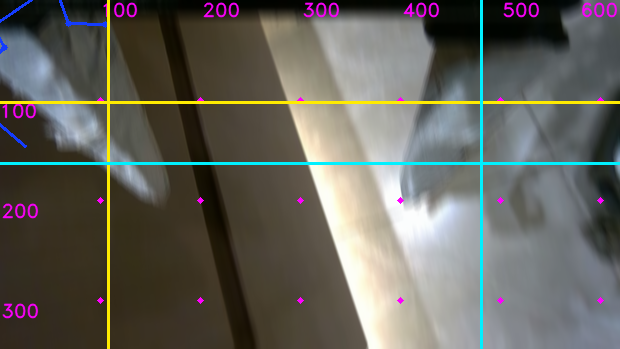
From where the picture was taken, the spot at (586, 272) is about 0.483 m away.
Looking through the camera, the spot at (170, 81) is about 0.309 m away.
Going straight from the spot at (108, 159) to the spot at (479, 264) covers 0.583 m.
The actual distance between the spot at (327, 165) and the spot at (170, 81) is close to 0.378 m.
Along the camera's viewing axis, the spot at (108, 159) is 0.094 m out.
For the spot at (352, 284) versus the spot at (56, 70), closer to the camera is the spot at (56, 70).
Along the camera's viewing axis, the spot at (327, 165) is 0.634 m out.
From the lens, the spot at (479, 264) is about 0.530 m away.
